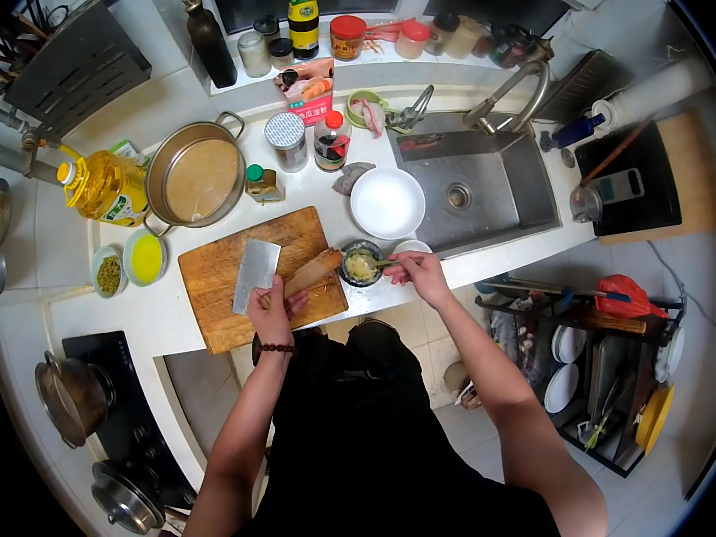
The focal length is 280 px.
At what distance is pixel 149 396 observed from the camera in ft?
2.02

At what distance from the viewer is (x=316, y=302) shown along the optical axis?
663 mm

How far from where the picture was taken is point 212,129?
57.9 centimetres

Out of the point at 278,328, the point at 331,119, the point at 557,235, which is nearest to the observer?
the point at 278,328

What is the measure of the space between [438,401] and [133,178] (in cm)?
176.6

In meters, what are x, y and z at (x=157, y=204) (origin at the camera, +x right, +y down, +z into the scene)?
(-0.536, -0.168, 0.579)

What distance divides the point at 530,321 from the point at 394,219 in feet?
3.47

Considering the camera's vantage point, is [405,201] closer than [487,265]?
Yes

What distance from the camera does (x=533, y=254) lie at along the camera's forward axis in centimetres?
78.2

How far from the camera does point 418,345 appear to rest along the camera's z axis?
1513 millimetres

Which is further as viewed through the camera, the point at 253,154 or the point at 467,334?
the point at 253,154

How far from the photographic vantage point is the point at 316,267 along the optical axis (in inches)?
19.12

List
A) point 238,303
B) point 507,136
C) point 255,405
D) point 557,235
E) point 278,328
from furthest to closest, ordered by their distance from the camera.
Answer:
point 507,136 > point 557,235 > point 238,303 > point 278,328 > point 255,405

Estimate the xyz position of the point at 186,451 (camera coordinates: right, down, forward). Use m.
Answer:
(-0.558, 0.609, 0.622)

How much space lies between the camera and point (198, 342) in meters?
0.62

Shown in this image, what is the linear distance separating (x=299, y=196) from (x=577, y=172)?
108.0cm

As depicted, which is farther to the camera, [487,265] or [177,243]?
[487,265]

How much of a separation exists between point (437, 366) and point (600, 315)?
3.392ft

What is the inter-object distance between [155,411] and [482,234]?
52.15 inches

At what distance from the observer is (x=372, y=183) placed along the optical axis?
610 millimetres

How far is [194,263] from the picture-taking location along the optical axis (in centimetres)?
61.6

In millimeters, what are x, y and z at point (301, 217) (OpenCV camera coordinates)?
(-136, -125, 653)

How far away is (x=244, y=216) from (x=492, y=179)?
936 mm
